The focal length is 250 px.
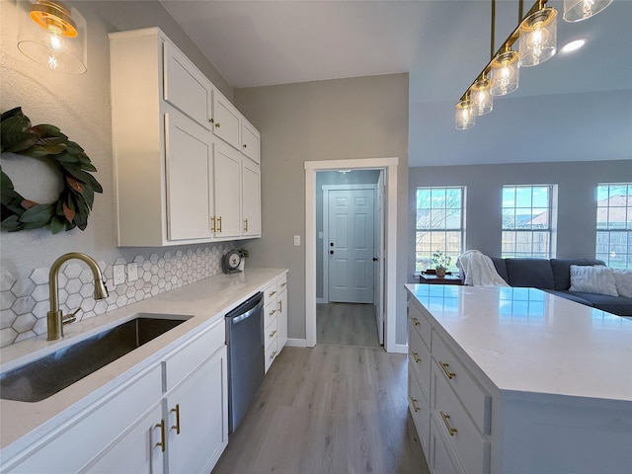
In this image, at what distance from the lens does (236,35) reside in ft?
6.72

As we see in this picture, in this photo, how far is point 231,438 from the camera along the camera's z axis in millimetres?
1591

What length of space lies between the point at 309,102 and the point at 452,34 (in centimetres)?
138

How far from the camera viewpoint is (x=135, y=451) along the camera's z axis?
858 mm

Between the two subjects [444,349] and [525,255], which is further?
[525,255]

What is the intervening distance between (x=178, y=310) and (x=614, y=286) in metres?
5.05

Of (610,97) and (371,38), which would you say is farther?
(610,97)

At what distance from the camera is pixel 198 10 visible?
182cm

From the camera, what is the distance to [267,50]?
7.32 ft

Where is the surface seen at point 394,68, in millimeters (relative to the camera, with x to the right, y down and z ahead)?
(786, -1686, 2473)

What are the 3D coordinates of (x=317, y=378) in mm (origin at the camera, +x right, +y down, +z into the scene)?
(13, 1266, 2205)

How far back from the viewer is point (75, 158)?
1.12m

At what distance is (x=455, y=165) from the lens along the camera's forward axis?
4613mm

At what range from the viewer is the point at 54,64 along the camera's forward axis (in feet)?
3.50

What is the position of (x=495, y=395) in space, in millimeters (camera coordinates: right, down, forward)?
(501, 443, 690)

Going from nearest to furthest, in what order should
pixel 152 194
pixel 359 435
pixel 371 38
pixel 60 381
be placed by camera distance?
pixel 60 381 < pixel 152 194 < pixel 359 435 < pixel 371 38

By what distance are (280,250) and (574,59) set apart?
3487mm

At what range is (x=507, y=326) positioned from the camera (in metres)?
1.06

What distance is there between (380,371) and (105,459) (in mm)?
2091

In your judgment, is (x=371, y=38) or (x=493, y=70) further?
(x=371, y=38)

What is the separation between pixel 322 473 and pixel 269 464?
0.31 metres

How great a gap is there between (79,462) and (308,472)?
1.15 meters

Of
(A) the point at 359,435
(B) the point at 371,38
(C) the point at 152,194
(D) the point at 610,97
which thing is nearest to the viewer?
(C) the point at 152,194
